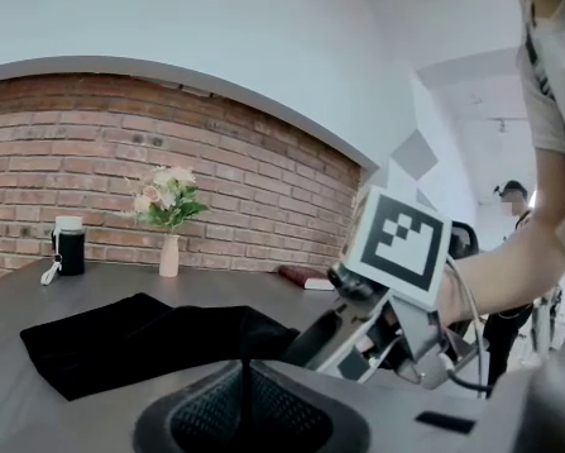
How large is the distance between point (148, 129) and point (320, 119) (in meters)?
0.679

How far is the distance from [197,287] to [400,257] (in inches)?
19.09

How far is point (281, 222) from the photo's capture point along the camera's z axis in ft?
2.905

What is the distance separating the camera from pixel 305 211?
96.5 cm

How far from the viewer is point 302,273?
0.752 metres

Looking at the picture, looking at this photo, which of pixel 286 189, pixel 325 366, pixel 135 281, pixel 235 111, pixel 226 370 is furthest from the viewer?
pixel 286 189

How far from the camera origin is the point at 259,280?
68.9 cm

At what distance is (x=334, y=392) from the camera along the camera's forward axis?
6.2cm

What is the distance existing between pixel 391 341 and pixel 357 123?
1.070 metres

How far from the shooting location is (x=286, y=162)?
2.917ft

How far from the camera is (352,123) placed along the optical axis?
3.029 ft

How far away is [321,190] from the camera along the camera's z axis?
3.358ft

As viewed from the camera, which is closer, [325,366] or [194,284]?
[325,366]

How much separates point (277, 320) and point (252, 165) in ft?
2.063

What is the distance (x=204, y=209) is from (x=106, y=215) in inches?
13.67

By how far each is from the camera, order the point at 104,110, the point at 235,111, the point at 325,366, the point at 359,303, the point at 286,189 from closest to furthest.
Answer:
the point at 325,366 → the point at 359,303 → the point at 104,110 → the point at 235,111 → the point at 286,189

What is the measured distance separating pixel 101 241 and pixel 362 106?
4.381 ft

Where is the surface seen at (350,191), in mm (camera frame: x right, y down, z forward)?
(407, -211, 1161)

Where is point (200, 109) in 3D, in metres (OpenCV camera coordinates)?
(-0.293, -0.469, 0.659)

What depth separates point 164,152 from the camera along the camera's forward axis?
0.595 metres

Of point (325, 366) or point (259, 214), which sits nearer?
point (325, 366)

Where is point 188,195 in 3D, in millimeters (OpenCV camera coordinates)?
(-263, -97, 508)

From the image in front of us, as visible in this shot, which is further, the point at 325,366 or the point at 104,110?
the point at 104,110
